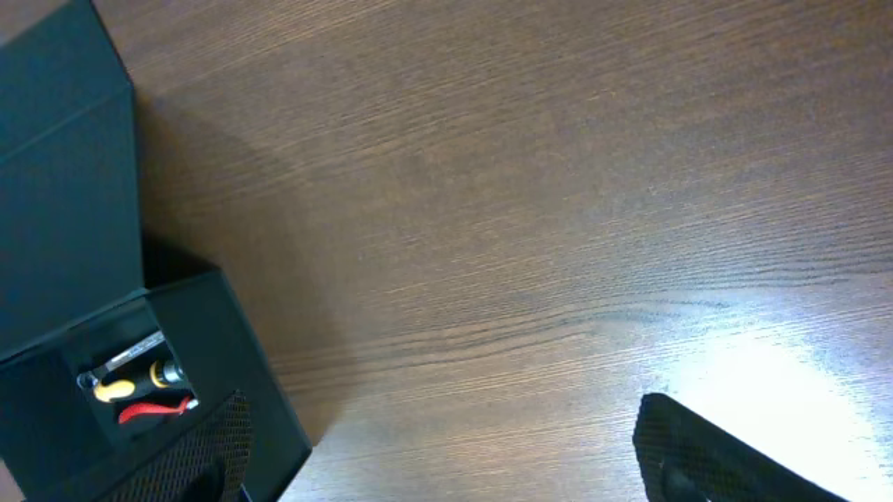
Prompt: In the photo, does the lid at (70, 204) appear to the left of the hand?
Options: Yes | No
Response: Yes

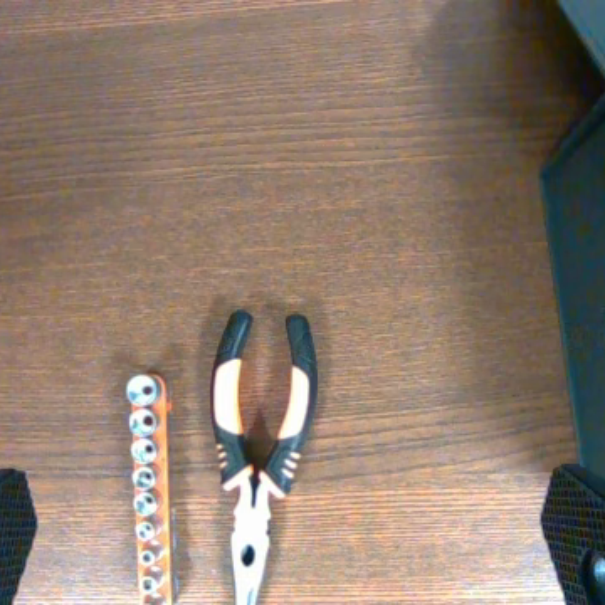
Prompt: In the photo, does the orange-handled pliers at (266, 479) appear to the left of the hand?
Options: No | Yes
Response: Yes

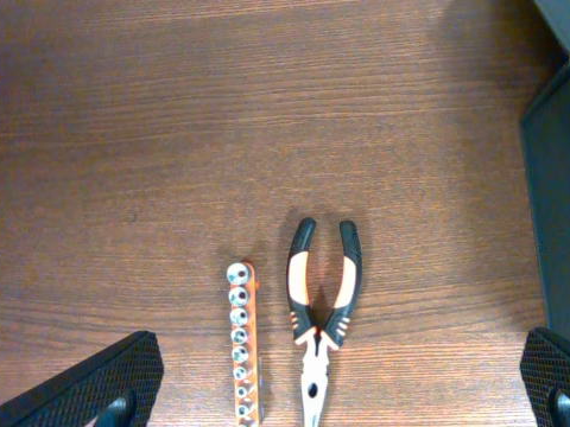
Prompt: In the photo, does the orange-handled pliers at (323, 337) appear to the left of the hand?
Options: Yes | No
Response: Yes

